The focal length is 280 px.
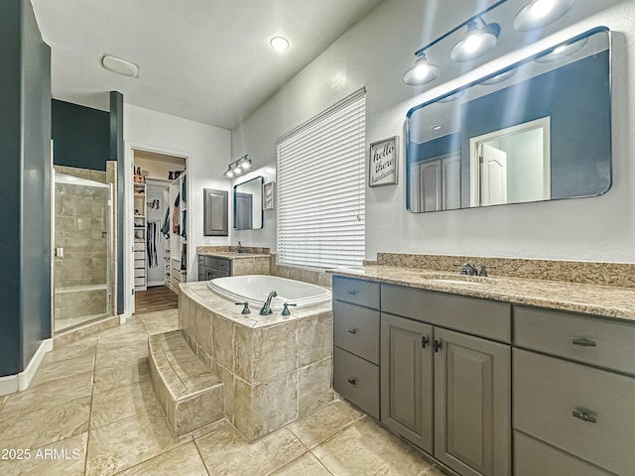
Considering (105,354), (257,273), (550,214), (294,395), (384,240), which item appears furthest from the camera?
(257,273)

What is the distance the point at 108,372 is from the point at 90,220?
2.18 metres

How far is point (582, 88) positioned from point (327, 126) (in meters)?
1.92

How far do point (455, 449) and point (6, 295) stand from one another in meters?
2.91

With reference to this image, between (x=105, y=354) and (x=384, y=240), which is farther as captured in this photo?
(x=105, y=354)

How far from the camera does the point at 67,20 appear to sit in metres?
2.39

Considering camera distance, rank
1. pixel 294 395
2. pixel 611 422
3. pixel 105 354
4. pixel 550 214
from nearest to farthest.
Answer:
1. pixel 611 422
2. pixel 550 214
3. pixel 294 395
4. pixel 105 354

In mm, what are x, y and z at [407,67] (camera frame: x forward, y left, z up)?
(2006, -648, 1228)

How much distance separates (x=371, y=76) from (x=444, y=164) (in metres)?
1.05

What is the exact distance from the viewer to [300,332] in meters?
1.68

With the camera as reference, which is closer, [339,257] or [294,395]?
[294,395]

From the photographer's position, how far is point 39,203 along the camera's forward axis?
2395 millimetres

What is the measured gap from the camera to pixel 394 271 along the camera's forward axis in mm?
1747

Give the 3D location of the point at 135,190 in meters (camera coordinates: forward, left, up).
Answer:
(5.64, 3.69, 0.96)

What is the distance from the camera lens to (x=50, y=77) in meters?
2.73

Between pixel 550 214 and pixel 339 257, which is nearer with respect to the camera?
pixel 550 214

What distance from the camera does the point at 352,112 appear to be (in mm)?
2475

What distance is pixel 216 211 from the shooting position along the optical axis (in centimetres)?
456

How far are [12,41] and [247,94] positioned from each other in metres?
2.11

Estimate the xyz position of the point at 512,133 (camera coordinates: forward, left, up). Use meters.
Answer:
(1.45, -1.02, 0.55)

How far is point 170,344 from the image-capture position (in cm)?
223

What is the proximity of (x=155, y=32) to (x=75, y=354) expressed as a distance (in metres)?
3.05

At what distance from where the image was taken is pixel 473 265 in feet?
5.24
